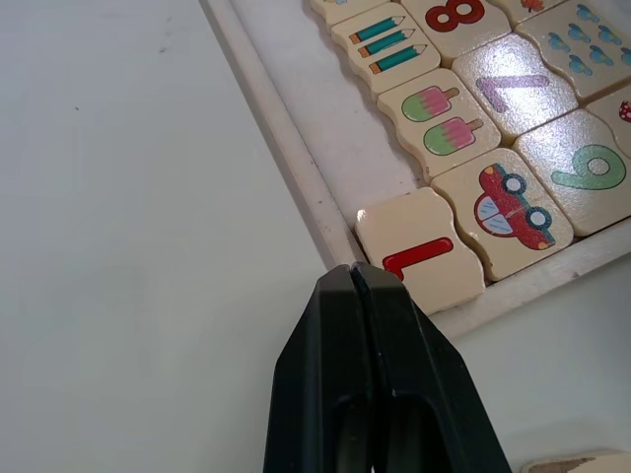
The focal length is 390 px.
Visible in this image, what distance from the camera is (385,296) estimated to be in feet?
0.250

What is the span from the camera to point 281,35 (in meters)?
0.150

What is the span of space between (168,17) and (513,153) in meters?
0.146

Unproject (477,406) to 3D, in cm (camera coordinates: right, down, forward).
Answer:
(2.5, 2.7, 6.0)

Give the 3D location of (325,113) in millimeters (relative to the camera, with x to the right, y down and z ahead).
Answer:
(3, -42, 136)

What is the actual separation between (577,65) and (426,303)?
9.8cm

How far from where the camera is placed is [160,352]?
115 millimetres

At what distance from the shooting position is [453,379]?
0.064 m

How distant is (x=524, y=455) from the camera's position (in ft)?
0.321

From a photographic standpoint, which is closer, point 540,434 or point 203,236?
point 540,434

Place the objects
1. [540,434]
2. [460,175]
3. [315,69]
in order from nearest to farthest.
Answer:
[540,434] < [460,175] < [315,69]

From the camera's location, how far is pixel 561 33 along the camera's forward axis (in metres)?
0.135

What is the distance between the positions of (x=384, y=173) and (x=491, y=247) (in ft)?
0.129

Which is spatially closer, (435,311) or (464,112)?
(435,311)

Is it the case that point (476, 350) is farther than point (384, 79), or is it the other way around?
point (384, 79)

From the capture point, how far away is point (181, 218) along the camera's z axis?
0.425ft

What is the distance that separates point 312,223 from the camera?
4.85 inches

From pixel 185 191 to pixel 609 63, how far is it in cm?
15.0

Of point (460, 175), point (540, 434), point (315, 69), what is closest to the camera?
point (540, 434)

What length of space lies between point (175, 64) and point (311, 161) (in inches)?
2.84

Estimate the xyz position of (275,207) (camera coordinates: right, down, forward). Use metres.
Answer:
(-0.013, -0.009, 0.127)

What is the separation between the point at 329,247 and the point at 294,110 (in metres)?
0.052

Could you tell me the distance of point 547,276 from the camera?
11.0cm
